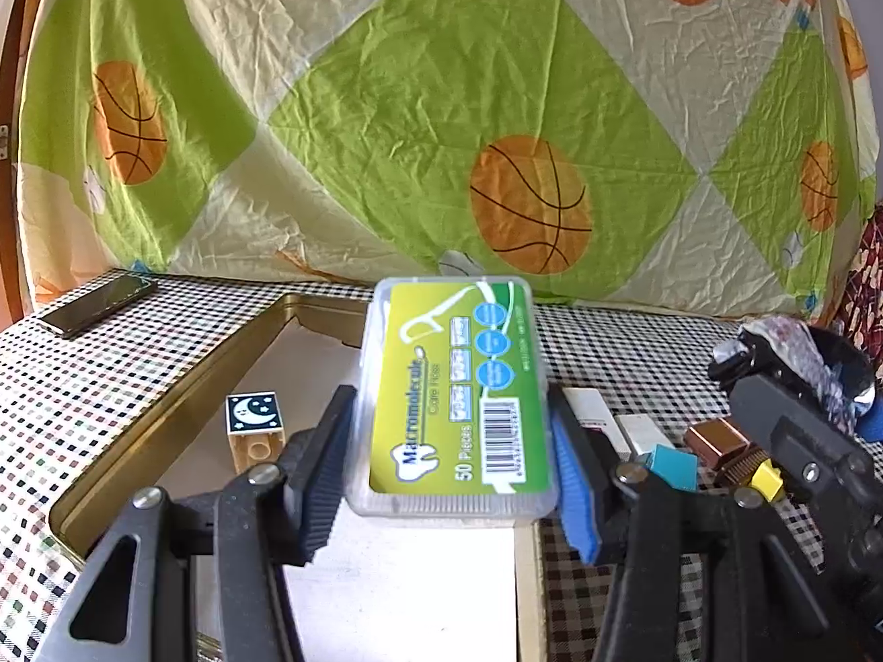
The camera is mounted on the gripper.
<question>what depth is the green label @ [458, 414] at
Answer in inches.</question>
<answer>about 3.9 inches</answer>
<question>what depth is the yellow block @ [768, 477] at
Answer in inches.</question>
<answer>about 7.7 inches</answer>
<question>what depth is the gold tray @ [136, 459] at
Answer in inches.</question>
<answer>about 6.0 inches</answer>
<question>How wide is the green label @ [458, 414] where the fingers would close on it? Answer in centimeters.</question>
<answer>about 4.2 centimeters</answer>
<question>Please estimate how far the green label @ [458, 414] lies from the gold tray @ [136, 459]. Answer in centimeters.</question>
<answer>about 17.9 centimeters</answer>
